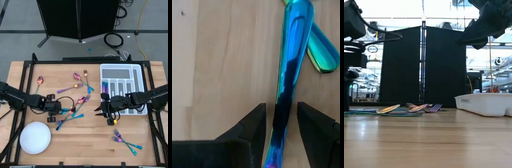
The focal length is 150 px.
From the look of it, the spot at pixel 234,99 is 110 millimetres from the camera.
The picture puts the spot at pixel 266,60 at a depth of 104 millimetres.
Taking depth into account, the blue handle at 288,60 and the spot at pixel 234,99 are 47 millimetres apart.
